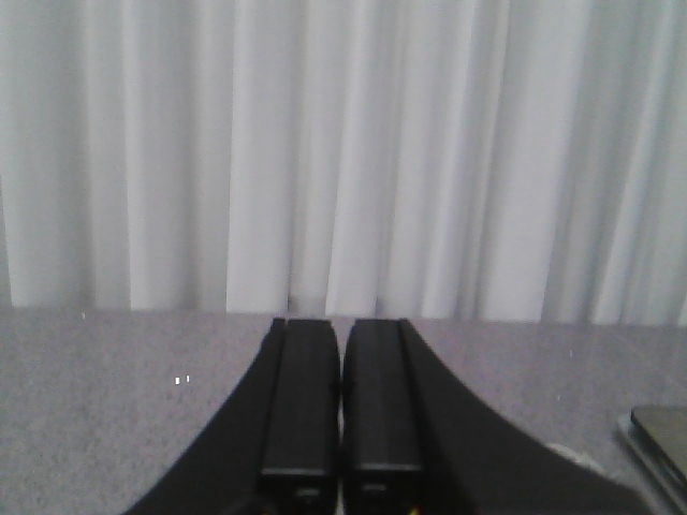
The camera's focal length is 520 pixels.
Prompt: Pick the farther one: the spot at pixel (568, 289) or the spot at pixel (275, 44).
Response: The more distant is the spot at pixel (568, 289).

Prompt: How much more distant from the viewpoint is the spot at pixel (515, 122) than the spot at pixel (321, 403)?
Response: My estimate is 66.8 cm.

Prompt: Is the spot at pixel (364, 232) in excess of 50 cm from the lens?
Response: yes

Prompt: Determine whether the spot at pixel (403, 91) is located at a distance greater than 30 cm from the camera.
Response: yes

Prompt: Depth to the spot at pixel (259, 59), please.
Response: I'd say 67.9 cm.

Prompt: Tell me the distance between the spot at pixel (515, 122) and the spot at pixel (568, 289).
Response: They're about 27.2 cm apart.

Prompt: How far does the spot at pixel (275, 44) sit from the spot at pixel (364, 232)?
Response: They're about 28.0 cm apart.

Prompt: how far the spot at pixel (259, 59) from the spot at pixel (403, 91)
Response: approx 19.8 cm

